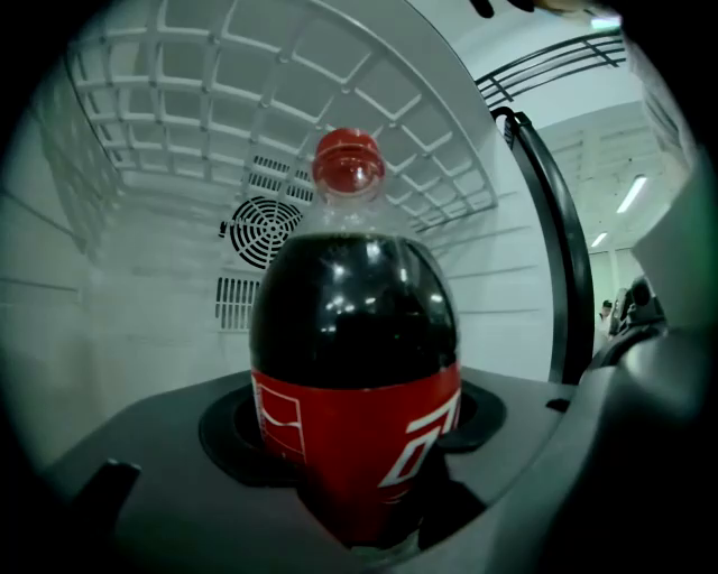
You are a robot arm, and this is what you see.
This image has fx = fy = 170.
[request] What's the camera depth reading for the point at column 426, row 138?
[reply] Depth: 16.5 centimeters.
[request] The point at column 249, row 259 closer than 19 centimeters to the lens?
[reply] yes
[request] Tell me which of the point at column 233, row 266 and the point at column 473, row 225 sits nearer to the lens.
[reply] That would be the point at column 233, row 266.
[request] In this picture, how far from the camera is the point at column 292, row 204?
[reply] Somewhere near 16.7 centimeters.
